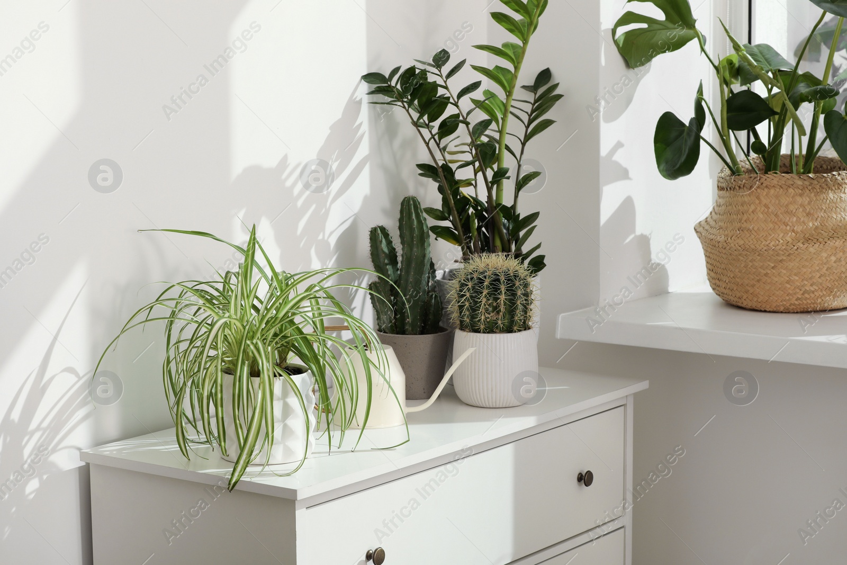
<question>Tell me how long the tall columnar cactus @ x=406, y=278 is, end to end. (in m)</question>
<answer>0.24</answer>
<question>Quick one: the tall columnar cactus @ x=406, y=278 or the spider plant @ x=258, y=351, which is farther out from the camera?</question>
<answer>tall columnar cactus</answer>
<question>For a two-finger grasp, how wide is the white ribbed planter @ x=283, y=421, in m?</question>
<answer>0.14</answer>
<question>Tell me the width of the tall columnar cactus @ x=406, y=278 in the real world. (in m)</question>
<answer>0.12</answer>
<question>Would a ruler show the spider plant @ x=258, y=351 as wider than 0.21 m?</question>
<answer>Yep.</answer>
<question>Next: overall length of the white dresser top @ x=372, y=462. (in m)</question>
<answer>0.85</answer>
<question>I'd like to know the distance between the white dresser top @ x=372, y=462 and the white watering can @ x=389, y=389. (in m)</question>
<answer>0.20</answer>
